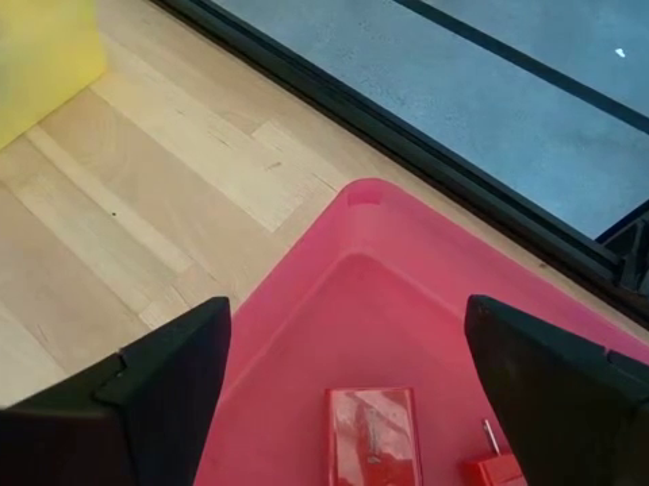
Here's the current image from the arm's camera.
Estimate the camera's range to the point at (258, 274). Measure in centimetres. 27 centimetres
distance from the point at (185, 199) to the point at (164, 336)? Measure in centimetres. 23 centimetres
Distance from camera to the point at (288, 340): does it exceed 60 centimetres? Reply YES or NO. NO
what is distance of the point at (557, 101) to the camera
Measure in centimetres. 122 centimetres
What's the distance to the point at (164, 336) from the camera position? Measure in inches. 3 inches
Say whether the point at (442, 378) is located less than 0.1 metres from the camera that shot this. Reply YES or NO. NO
